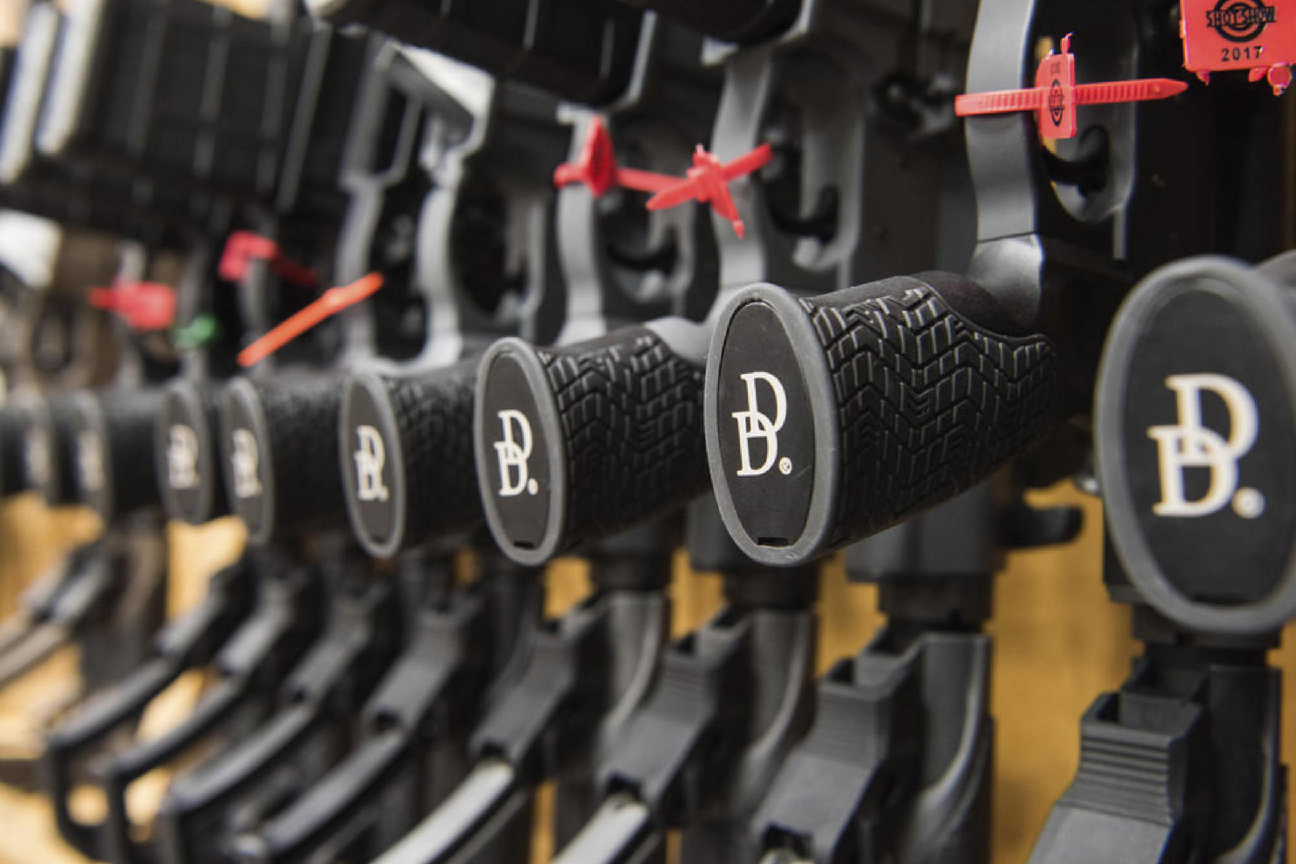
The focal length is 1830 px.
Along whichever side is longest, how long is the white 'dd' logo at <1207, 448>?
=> 2.3 centimetres
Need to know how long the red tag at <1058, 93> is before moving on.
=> 2.1 centimetres
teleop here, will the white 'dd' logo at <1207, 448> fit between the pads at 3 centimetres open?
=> Yep
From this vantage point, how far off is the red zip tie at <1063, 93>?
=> 38.1 centimetres
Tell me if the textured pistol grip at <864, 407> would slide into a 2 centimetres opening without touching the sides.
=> Nope
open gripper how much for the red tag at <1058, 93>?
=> 0.8 centimetres
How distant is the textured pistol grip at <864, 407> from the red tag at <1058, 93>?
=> 8.9 centimetres
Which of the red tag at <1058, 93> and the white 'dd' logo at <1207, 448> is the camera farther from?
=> The red tag
